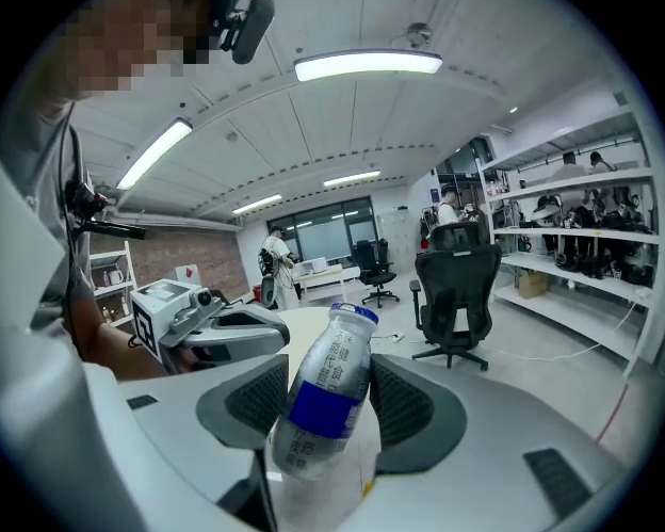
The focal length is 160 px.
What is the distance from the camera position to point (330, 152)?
2845 mm

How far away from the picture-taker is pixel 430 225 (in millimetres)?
4678

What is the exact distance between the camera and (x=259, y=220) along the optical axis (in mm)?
5276

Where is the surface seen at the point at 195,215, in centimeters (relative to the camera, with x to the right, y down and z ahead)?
(-343.8, -132.1, 327.9)

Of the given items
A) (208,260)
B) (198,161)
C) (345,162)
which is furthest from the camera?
(208,260)

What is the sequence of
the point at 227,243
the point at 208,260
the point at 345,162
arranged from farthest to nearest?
the point at 227,243
the point at 208,260
the point at 345,162

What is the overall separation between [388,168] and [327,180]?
1.88m

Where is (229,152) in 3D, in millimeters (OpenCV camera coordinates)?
(-1550, -1759, 1962)

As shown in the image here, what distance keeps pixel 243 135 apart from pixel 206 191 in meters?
1.75

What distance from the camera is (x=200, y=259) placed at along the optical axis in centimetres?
349.3

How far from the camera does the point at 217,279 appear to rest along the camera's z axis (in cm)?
395.2

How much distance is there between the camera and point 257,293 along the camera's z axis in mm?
5033

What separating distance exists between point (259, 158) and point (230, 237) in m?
3.53

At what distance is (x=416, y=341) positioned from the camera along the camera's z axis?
1.60 m

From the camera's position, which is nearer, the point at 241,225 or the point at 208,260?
the point at 208,260

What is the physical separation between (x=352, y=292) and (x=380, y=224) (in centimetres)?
231.4

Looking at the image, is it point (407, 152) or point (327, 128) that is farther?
point (407, 152)

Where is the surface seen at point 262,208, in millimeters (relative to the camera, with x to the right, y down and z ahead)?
(-2336, -1964, 5071)

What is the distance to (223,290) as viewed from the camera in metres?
4.07

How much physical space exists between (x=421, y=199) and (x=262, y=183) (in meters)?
4.82

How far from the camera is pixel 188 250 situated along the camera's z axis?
3122 millimetres

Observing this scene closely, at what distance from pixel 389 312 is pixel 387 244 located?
2.37 meters
